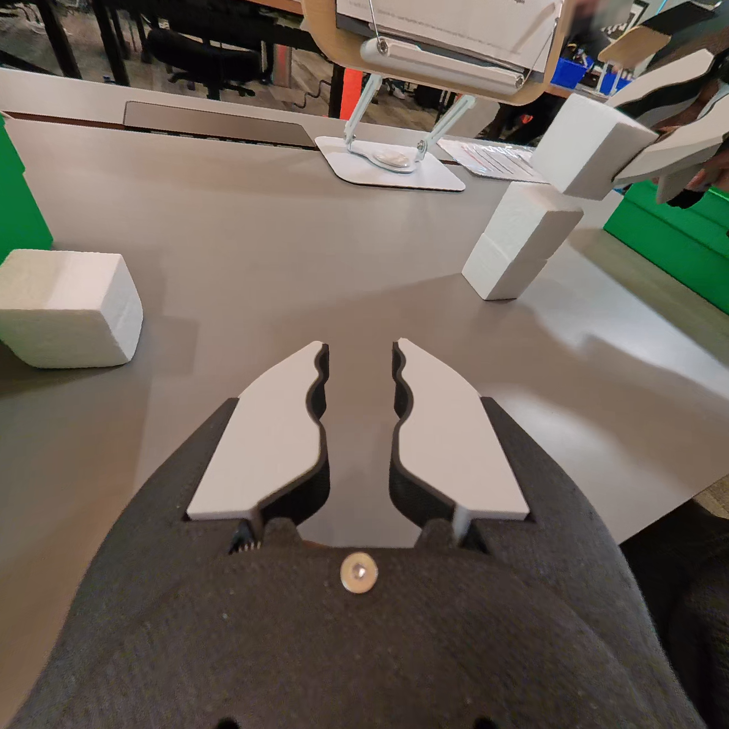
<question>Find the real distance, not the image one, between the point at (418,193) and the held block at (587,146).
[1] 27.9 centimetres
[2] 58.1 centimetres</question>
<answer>[1]</answer>
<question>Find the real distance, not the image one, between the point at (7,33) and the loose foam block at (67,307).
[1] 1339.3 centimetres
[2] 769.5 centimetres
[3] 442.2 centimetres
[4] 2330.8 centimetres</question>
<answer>[3]</answer>
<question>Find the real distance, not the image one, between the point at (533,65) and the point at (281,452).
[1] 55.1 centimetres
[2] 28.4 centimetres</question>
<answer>[1]</answer>
